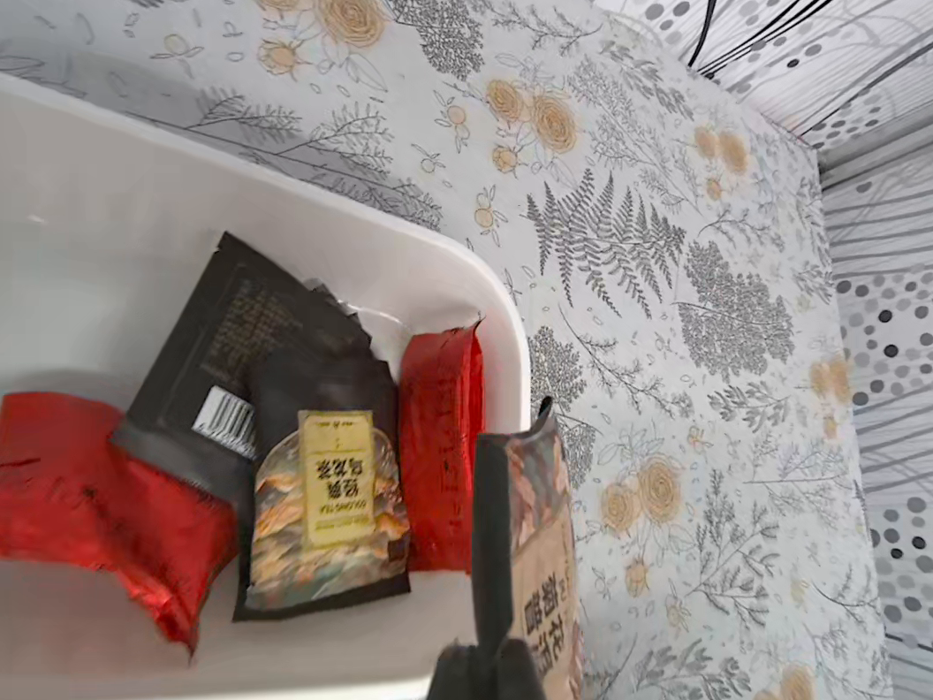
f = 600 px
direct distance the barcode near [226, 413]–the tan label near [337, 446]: 48 mm
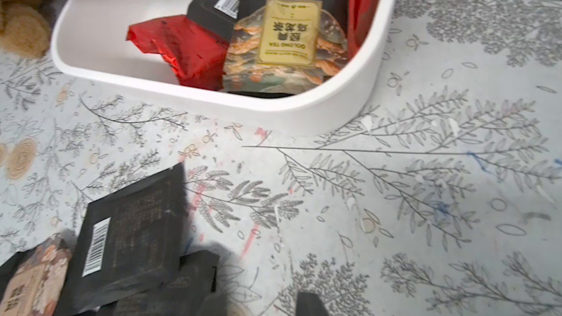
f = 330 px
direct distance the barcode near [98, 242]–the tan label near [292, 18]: 196 mm
